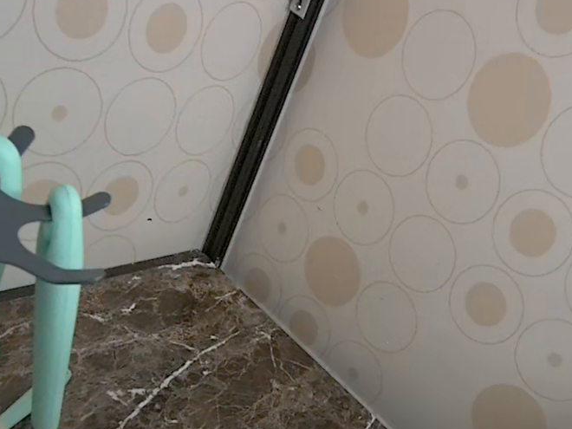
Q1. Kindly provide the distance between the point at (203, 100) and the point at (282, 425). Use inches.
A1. 17.0 in or so.

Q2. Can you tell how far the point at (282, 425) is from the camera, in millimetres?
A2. 723 mm.

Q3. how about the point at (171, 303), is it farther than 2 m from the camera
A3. No.

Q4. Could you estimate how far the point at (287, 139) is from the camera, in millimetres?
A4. 942 mm, roughly.

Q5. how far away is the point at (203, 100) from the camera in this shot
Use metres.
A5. Looks like 0.856 m.

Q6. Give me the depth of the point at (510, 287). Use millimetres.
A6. 734 mm.

